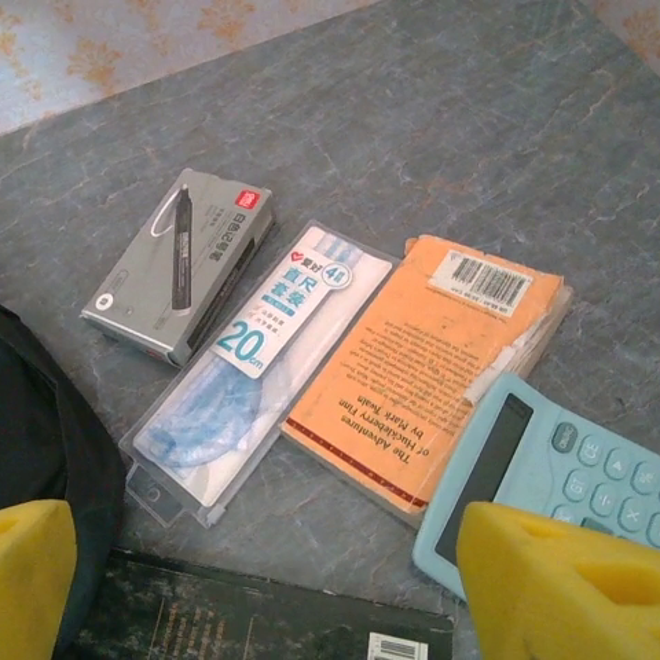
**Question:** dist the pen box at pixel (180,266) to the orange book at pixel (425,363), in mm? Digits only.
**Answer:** 184

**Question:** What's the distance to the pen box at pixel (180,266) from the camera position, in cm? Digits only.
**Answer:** 39.3

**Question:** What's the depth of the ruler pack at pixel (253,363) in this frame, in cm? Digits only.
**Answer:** 37.3

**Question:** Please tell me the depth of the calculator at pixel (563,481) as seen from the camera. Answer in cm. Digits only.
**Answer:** 28.0

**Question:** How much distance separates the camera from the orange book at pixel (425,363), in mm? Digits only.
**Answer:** 332

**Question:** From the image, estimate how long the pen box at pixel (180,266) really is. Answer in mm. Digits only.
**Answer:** 150

